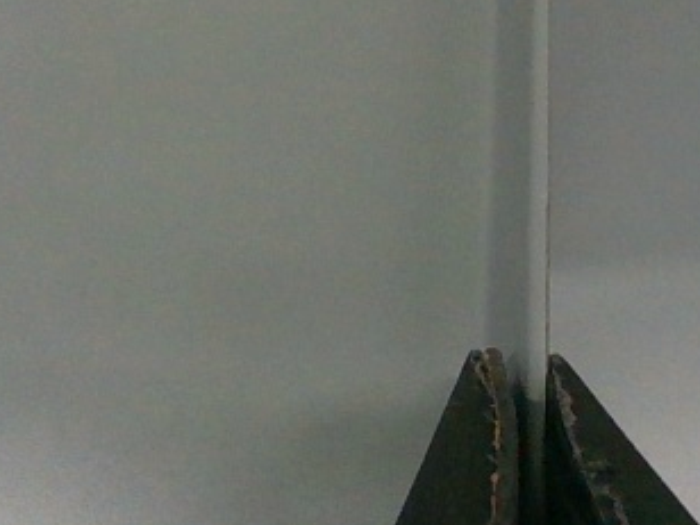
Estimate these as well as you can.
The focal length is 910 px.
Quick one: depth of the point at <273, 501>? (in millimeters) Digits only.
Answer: 110
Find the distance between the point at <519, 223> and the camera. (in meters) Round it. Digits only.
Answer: 0.11
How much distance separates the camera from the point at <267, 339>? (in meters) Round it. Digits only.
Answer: 0.12
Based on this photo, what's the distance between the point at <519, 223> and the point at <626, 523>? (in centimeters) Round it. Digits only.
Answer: 5
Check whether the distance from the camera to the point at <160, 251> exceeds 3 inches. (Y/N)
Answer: Y
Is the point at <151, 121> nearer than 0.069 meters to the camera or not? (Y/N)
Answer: N
